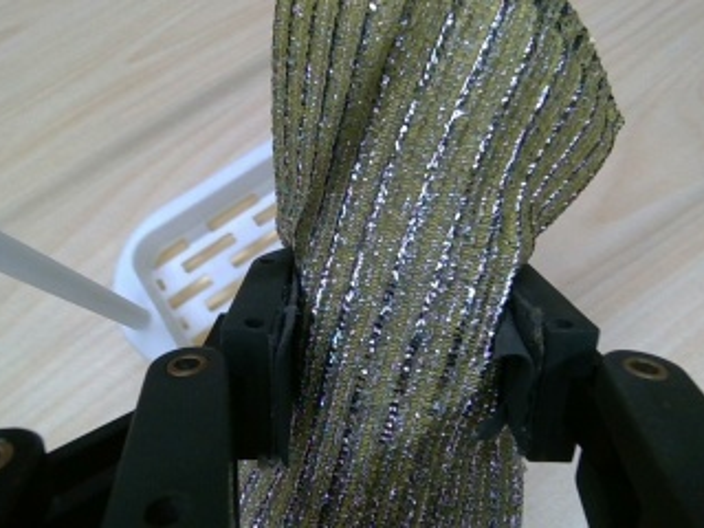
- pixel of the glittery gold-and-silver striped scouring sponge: (x=430, y=221)
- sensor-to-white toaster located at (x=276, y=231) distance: can't see any white toaster
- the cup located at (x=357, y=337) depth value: not found
